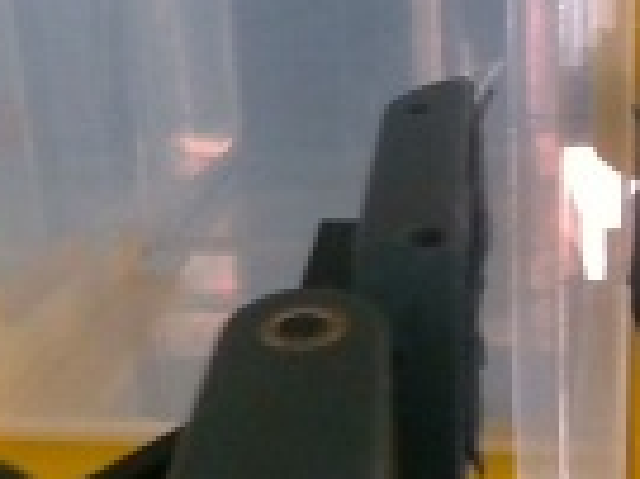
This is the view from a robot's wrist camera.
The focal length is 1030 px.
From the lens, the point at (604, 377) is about 10.0 centimeters away.
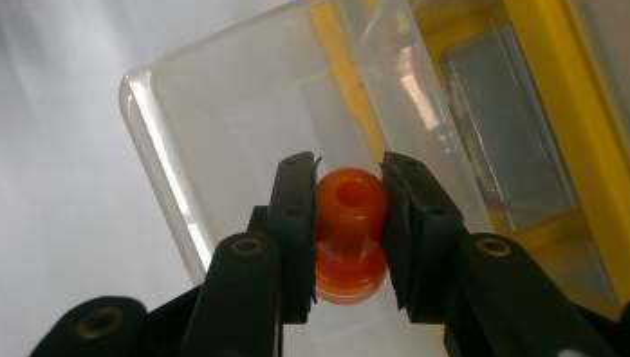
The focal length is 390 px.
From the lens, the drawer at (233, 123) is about 29.6 centimeters away.
